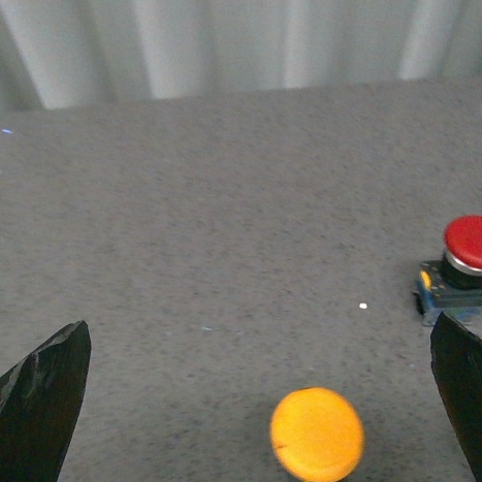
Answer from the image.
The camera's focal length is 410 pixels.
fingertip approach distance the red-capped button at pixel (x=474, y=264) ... 11.4 cm.
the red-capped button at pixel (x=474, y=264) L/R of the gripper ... Right.
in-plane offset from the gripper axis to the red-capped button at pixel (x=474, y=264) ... Right 13.5 cm, down 5.4 cm.
